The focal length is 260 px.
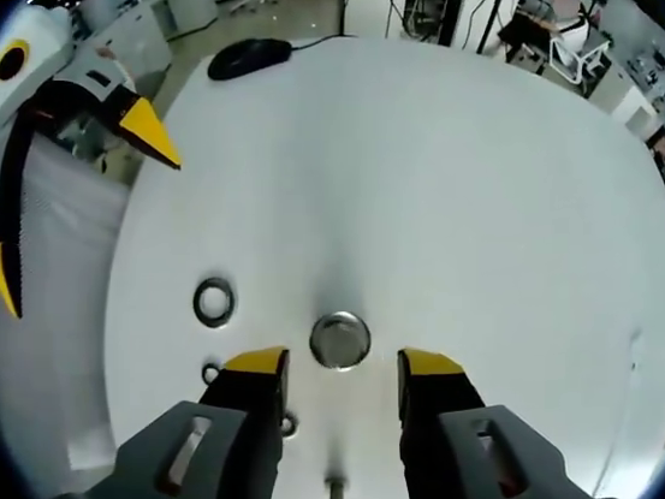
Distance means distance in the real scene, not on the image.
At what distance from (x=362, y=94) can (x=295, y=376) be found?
25.8 cm

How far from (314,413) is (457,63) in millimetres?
421

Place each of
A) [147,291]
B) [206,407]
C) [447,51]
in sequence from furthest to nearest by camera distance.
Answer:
1. [447,51]
2. [147,291]
3. [206,407]

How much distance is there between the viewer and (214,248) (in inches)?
7.05

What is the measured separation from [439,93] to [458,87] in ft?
0.124

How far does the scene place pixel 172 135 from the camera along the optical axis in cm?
22.5

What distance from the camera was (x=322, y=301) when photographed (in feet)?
0.539

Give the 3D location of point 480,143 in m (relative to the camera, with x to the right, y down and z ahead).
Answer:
(0.144, -0.102, 0.203)

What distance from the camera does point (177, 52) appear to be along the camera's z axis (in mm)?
1692

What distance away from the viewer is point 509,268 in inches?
6.48

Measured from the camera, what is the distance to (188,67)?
4.974ft

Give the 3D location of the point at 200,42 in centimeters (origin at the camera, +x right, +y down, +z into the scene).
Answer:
(-138.1, -212.3, 170.9)

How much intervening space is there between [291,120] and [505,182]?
20.8cm

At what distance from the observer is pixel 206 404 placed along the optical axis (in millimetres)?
64

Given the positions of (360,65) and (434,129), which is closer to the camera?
(434,129)

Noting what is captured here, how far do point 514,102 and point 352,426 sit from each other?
386mm

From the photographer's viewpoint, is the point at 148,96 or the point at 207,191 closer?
the point at 207,191

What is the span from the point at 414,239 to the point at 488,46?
1923mm

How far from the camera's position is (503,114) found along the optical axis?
21.7 centimetres

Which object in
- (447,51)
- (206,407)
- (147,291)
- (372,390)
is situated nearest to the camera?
(206,407)

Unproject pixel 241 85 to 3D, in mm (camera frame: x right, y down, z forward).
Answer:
(-109, -192, 242)

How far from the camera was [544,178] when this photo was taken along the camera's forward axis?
190 millimetres

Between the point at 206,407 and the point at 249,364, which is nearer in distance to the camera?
the point at 206,407
